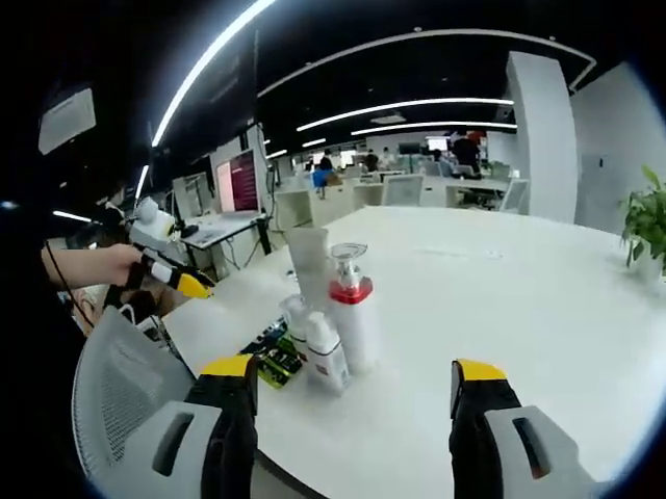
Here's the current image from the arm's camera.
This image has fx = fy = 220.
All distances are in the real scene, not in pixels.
The vector from point [302, 383] to point [463, 391] has a length of 9 inches.
Point [532, 317] is more remote from the camera than point [329, 254] by 2 inches.
Looking through the camera, point [441, 206] is about 90 inches away.
From the lens, point [340, 401] is about 9 inches away.
Of the two, point [463, 391] and point [302, 383], the farther is point [302, 383].
